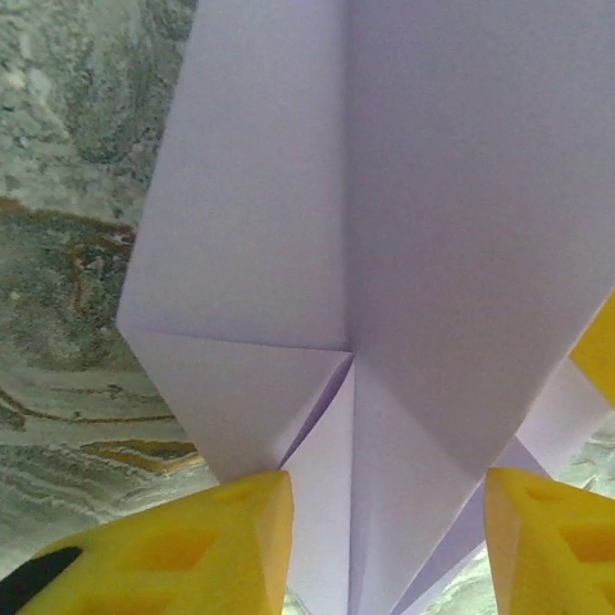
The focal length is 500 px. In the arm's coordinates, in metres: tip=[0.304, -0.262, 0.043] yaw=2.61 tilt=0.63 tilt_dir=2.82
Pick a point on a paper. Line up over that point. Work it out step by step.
Paper: at (402, 199)
Spot straight below the gripper: (345, 459)
Error right in the image: about 0.009 m
Error up in the image: about 0.053 m
Image right, in the arm's axes = (cos(yaw), sin(yaw)) = (cos(2.61), sin(2.61)) = (-0.862, 0.507)
Image up, in the arm's axes = (-sin(yaw), cos(yaw)) = (-0.507, -0.862)
Move = error right * image right + error up * image up = 0.009 * (-0.862, 0.507) + 0.053 * (-0.507, -0.862) = (-0.035, -0.041) m
Goal = tip + move = (0.304, -0.262) + (-0.035, -0.041) = (0.269, -0.303) m
Length of the move = sqrt((-0.035)^2 + (-0.041)^2) = 0.054 m
Lined up before the move (within 0.02 m)? 0.054 >= 0.02, so no
